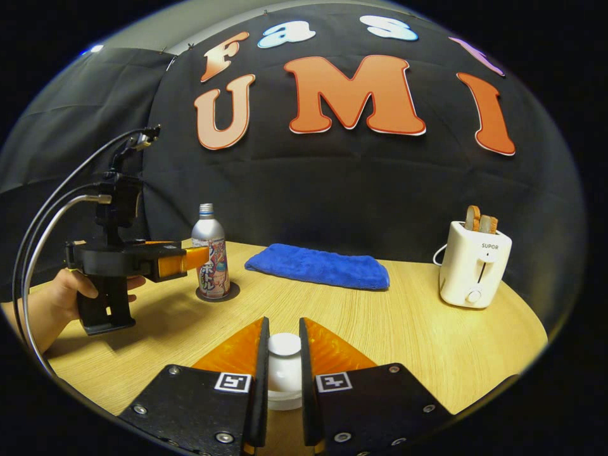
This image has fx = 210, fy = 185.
Operator: Could you estimate how far the tabletop at (413,329) is from the camera? Tell me briefly.
Robot: It's roughly 26.7cm from the lens.
Operator: Next: depth of point (389,149) minus depth of the teacup lid at (284,368). Tell me briefly.
Robot: 38.1cm, approximately.
Operator: What's the distance from my viewpoint to point (392,114)? Tell me briefly.
Robot: 42.6cm, roughly.
